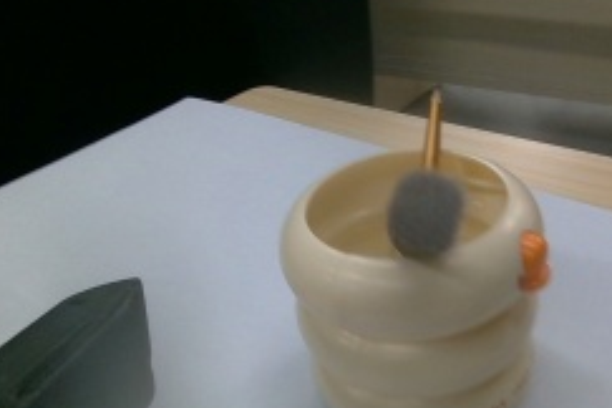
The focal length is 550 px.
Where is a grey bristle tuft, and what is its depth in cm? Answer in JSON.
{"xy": [429, 197], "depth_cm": 15.9}
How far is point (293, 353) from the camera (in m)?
0.290
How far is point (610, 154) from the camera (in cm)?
163.4
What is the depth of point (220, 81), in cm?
103.2
